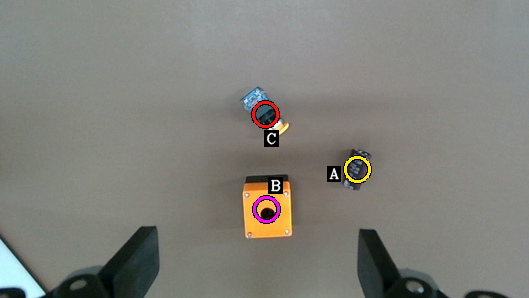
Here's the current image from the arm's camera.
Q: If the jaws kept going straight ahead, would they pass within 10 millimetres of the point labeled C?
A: no
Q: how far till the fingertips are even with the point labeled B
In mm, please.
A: Estimated 357 millimetres.
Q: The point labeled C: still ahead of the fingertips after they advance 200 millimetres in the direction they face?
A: yes
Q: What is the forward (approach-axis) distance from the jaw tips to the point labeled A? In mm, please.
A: 371 millimetres in the pointing direction.
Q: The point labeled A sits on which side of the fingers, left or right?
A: Going by the photo, right.
